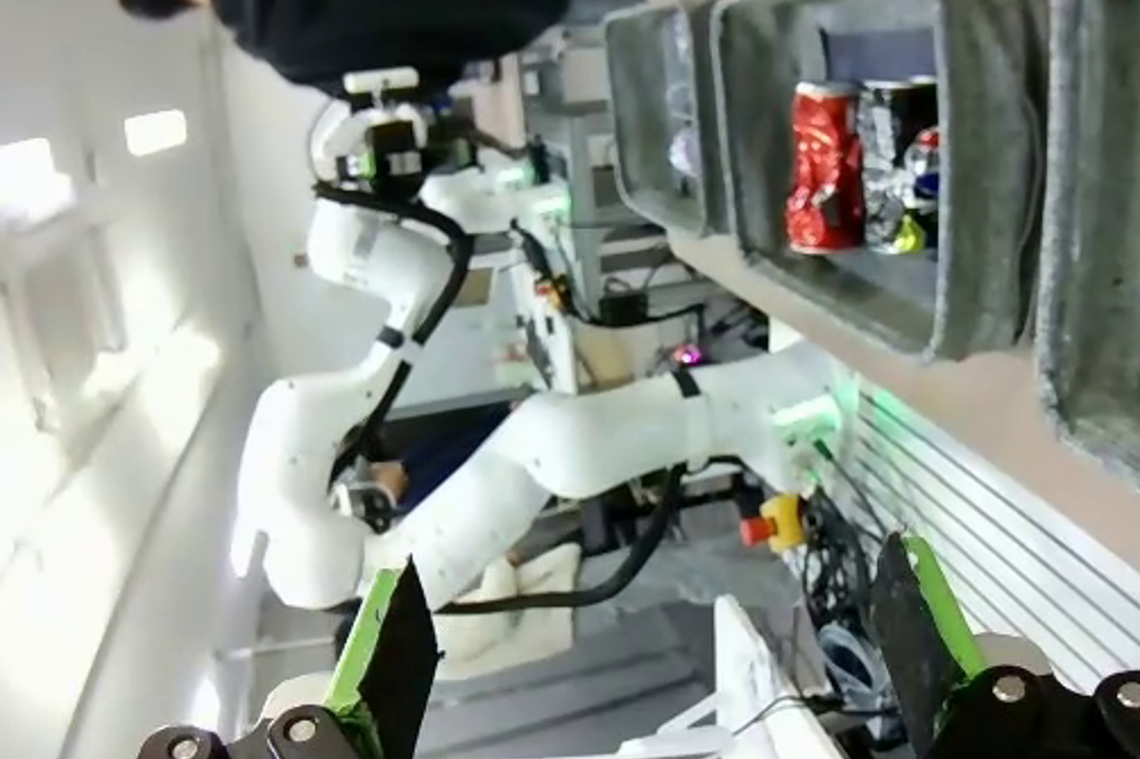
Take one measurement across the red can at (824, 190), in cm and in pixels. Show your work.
Actual span: about 12.4 cm
Endpoints: (824, 84), (824, 252)
Span in pixels = 252 - 84 = 168 px
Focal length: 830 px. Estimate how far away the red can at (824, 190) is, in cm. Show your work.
Distance from the camera = focal length * actual span / span in pixels = 830 * 12.4 / 168 = 61.3 cm
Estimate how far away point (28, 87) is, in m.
2.307
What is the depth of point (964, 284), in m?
0.418
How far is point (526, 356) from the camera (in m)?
3.328
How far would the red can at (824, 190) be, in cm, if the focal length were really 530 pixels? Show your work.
Distance from the camera = focal length * actual span / span in pixels = 530 * 12.4 / 168 = 39.1 cm
